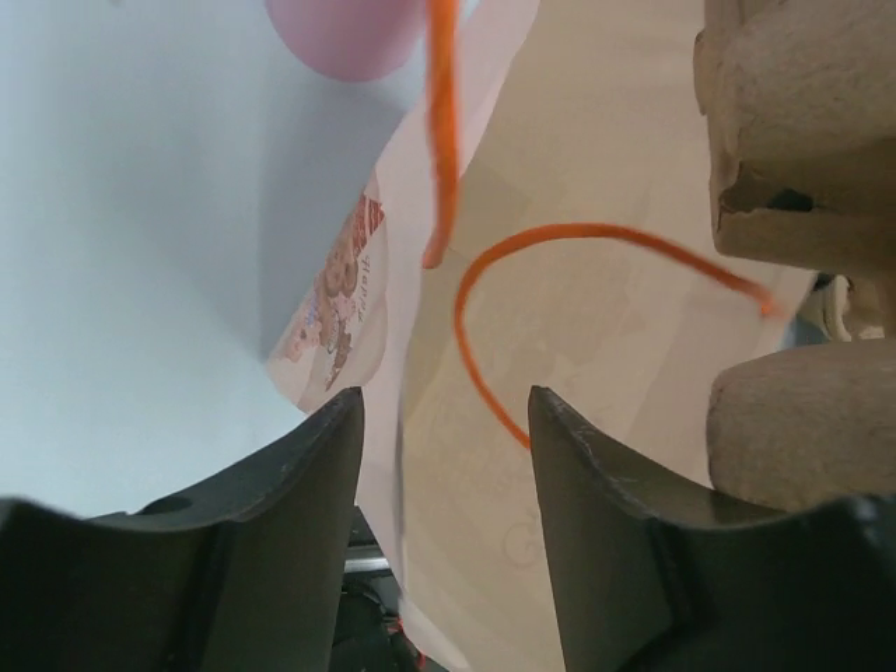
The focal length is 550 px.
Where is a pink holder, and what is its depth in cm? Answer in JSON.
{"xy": [353, 41], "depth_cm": 31.0}
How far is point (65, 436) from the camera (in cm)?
33.1
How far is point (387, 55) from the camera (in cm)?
33.4
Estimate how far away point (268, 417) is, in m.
0.371
